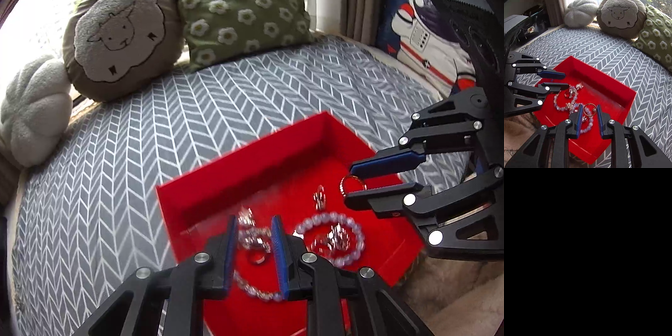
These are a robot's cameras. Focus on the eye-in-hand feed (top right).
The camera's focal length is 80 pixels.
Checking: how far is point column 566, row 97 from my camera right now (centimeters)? 20.7 centimeters
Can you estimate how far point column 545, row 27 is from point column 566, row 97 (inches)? 32.0 inches
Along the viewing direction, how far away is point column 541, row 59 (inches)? 12.2 inches
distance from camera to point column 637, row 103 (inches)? 7.6 inches
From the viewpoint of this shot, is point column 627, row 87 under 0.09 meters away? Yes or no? no
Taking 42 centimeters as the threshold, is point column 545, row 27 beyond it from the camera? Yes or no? yes
